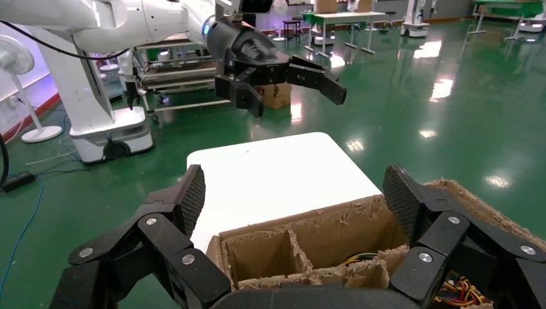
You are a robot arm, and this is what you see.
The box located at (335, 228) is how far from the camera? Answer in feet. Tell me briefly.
Roughly 1.4 feet.
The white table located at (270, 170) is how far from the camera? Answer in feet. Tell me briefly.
Roughly 3.1 feet.
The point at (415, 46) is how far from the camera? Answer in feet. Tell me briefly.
Roughly 14.9 feet.
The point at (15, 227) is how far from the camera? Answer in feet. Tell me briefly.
Roughly 5.1 feet.
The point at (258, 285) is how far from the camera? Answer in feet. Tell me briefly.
Roughly 1.1 feet.
